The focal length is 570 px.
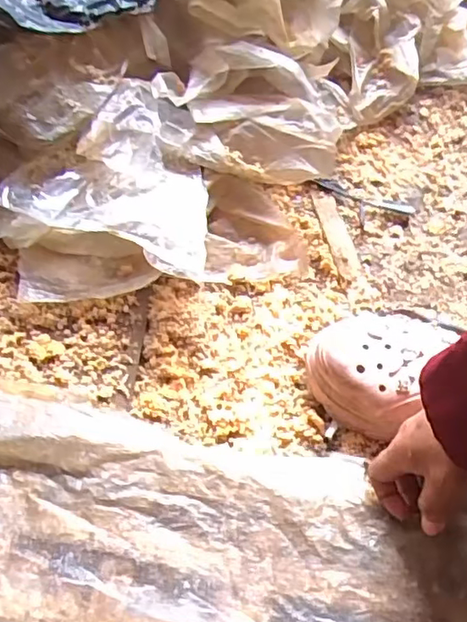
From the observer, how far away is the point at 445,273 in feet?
2.12

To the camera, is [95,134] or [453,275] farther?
[453,275]

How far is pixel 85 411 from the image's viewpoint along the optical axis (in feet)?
1.69

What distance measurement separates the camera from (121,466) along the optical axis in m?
0.47

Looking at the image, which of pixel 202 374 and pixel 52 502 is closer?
pixel 52 502

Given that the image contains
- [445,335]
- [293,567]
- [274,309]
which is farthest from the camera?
[274,309]

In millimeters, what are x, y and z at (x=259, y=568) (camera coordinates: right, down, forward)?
(20, 197, 442)

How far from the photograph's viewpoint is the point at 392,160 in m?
0.74

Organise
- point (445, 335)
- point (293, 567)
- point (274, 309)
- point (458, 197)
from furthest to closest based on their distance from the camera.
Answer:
point (458, 197), point (274, 309), point (445, 335), point (293, 567)

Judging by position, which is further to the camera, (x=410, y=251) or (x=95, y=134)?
(x=410, y=251)

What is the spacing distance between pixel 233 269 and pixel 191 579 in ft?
1.03

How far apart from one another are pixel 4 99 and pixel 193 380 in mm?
344

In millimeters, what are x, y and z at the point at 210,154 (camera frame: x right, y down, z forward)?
(-25, -173, 633)

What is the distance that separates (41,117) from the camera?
594mm

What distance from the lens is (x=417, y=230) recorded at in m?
0.68

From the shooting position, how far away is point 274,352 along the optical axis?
22.71 inches

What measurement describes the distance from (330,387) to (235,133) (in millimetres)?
305

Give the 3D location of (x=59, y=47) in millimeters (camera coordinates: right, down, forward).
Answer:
(-180, -273, 595)

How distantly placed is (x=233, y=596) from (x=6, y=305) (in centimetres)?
34.3

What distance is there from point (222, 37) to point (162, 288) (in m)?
0.31

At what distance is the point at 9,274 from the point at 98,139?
0.537ft

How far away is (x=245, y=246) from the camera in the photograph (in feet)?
2.12

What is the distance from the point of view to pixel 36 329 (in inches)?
21.99
